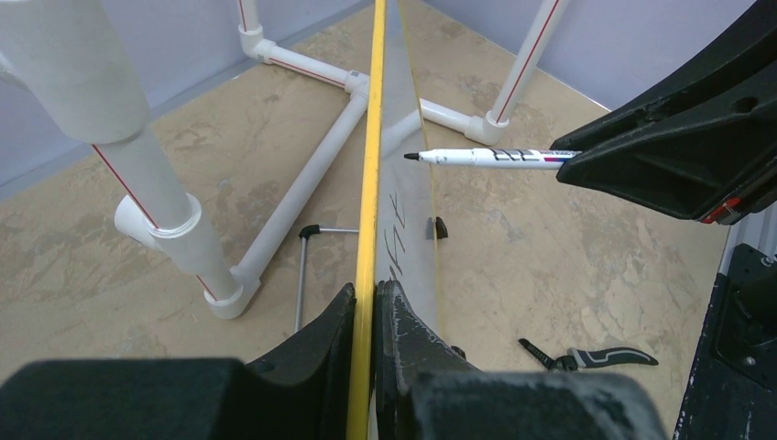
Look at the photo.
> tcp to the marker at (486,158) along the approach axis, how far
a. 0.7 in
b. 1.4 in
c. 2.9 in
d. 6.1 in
c. 2.9 in
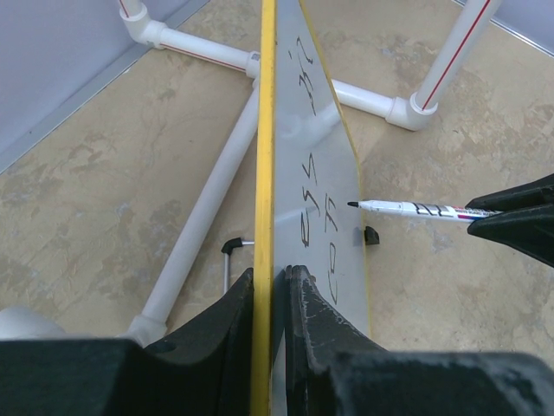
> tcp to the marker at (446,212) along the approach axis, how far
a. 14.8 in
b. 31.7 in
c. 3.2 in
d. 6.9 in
c. 3.2 in
